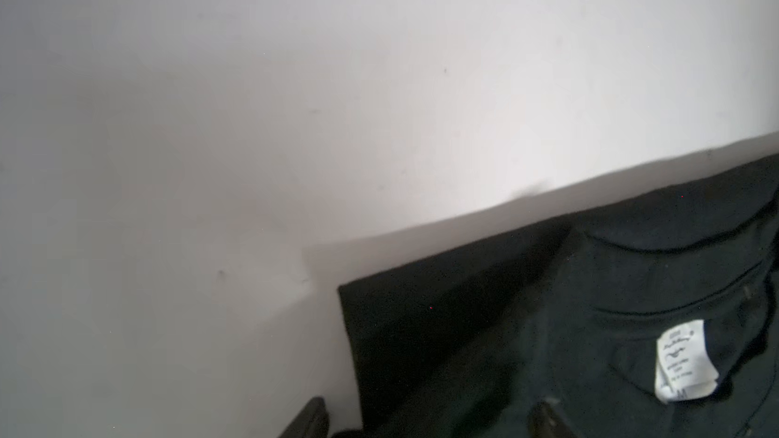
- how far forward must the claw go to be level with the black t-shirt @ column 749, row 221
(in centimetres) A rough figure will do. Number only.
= 7
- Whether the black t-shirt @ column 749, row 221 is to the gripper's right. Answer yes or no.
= Yes
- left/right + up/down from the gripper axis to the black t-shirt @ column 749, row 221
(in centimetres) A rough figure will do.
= 14 right, then 3 up
